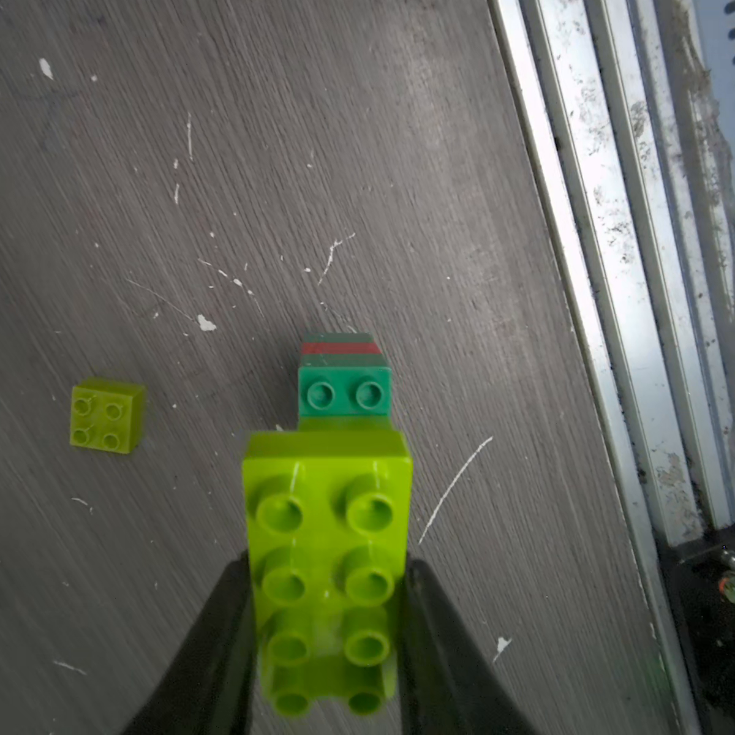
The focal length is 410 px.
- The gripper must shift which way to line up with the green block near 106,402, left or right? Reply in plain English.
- To grasp the green block near 106,402, the jaws have to slide left.
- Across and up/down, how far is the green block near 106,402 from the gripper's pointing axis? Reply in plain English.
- Aligning the claw with the green block near 106,402 in the tool frame takes 11.4 cm left and 3.2 cm down.
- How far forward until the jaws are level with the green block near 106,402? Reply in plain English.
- The approach depth from the fingertips to the green block near 106,402 is about 12.2 cm.
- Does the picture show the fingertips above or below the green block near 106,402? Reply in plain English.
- In the picture, the fingertips are below the green block near 106,402.
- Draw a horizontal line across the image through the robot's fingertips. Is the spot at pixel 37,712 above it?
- No.
